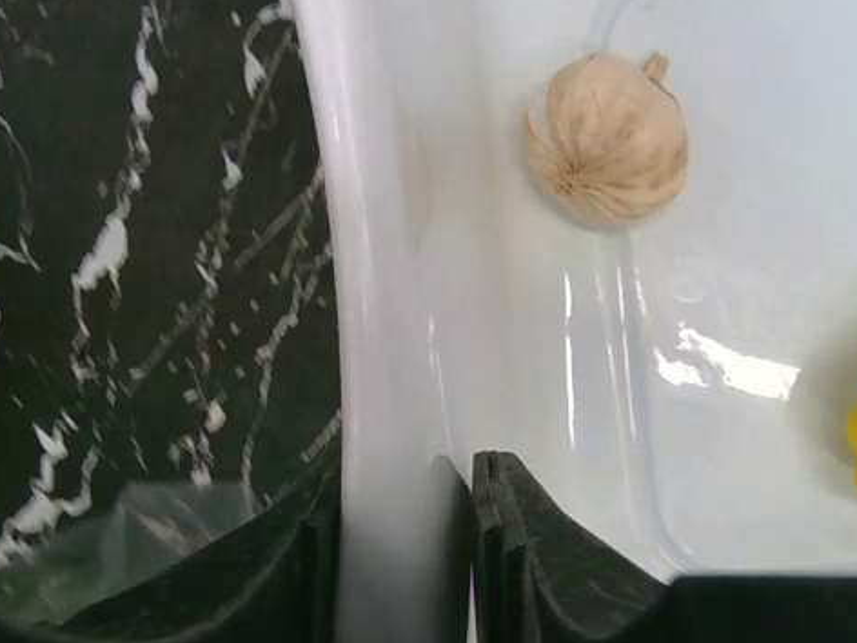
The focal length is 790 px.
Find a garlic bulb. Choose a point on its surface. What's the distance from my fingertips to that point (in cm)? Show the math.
Where the fingertips would meet: at (412, 468), depth ≈ 14.9 cm
Garlic bulb: at (607, 142), depth ≈ 23.0 cm
Ahead = object depth - fingertip depth = 23.0 - 14.9 = 8.1 cm
Right of the fingertips ≈ 5.2 cm
Down from the fingertips ≈ -8.6 cm
Distance = √(ahead² + right² + down²) = √(8.1² + 5.2² + (-8.6)²) = 12.9 cm
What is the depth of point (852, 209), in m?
0.234
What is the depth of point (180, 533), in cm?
27.1
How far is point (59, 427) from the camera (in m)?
0.276
